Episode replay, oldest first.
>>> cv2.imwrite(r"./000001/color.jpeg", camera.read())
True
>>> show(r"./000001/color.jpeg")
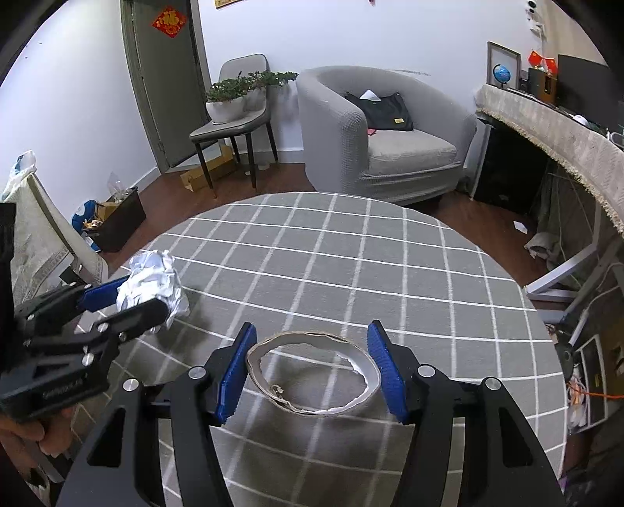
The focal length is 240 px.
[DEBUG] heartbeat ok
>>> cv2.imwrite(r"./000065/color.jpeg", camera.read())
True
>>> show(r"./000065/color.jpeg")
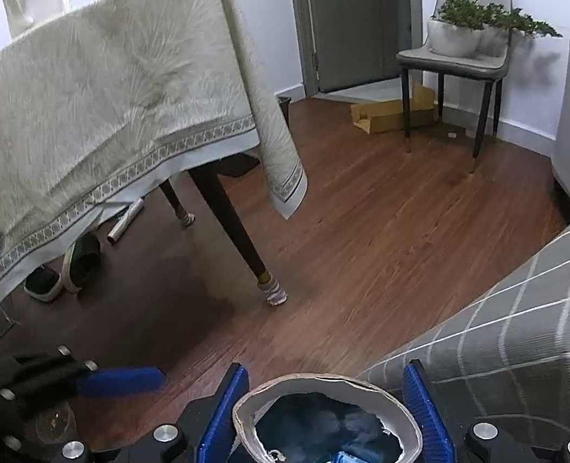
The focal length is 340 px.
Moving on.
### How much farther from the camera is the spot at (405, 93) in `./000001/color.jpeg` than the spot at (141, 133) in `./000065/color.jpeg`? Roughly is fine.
20 in

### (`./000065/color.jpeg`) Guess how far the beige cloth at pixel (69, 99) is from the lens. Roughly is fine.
12 in

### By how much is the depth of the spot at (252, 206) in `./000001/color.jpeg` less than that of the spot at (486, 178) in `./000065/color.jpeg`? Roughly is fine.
32 in

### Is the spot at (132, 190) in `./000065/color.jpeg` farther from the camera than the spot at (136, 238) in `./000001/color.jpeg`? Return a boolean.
false

